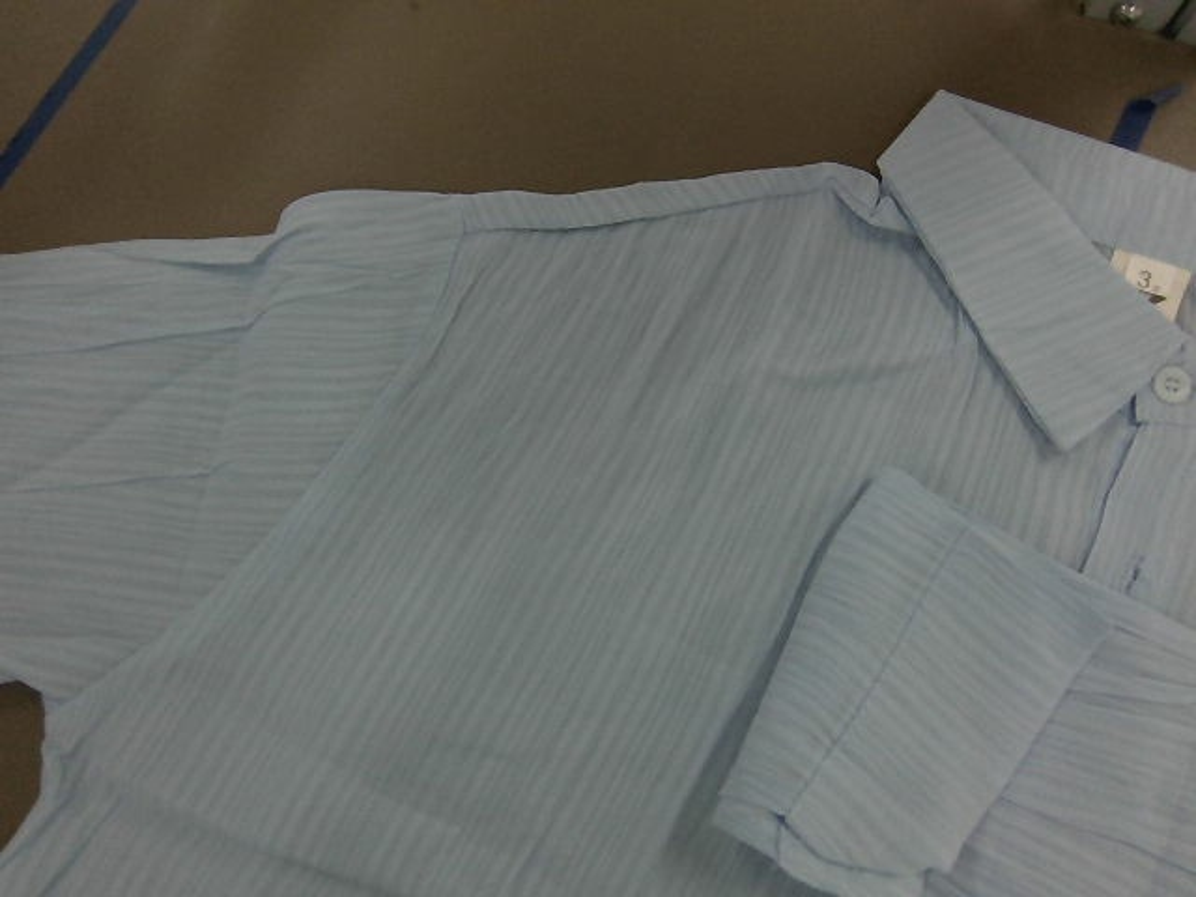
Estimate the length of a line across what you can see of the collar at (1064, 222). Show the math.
Real size ≈ 11.2 cm
Opposite edges: (990, 106), (1158, 367)
Apparent size = sqrt((1158 - 990)^2 + (367 - 106)^2) = 310 px
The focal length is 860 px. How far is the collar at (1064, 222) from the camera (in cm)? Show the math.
Depth = focal length * real size / apparent size = 860 * 11.2 / 310 = 31.1 cm
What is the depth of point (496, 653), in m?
0.275
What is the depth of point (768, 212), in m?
0.314
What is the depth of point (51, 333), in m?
0.322
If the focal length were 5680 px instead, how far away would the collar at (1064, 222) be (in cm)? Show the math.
Depth = focal length * real size / apparent size = 5680 * 11.2 / 310 = 205.2 cm
